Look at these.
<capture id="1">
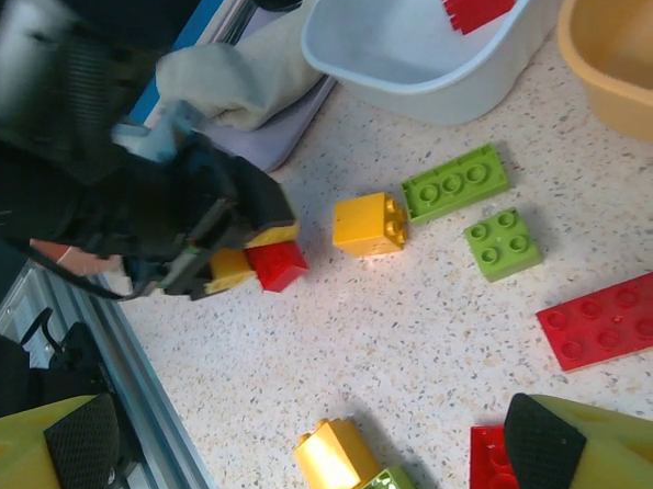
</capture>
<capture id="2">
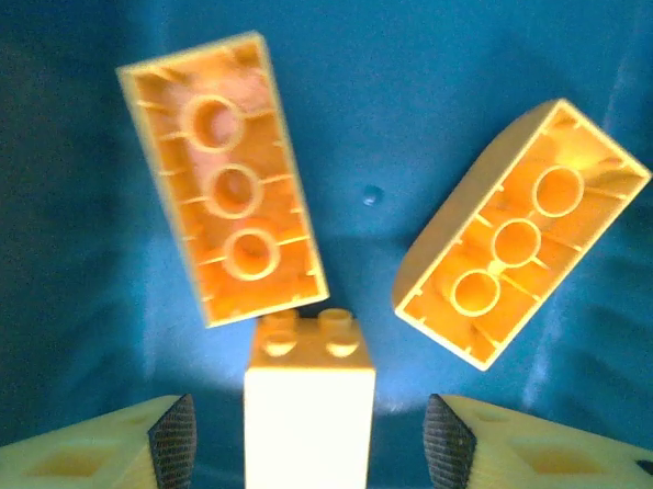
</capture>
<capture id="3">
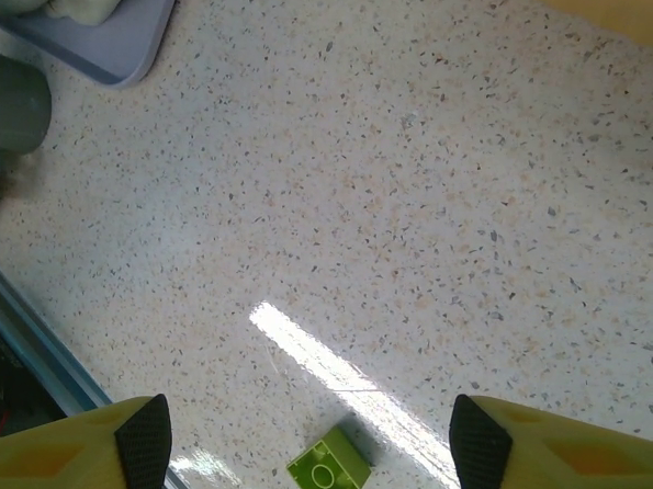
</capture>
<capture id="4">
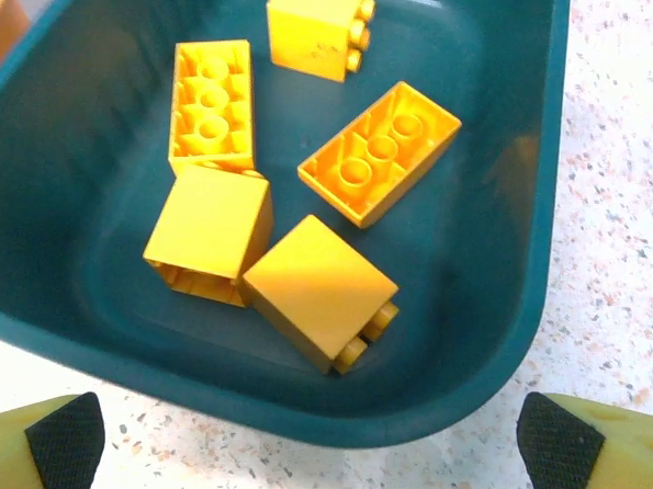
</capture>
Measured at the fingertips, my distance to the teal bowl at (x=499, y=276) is 0.065 m.
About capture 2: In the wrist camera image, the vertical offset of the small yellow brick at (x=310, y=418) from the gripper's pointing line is 0.013 m down.
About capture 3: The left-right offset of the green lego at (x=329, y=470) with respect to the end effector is 0.012 m to the right.
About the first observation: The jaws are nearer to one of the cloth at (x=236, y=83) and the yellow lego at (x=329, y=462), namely the yellow lego.
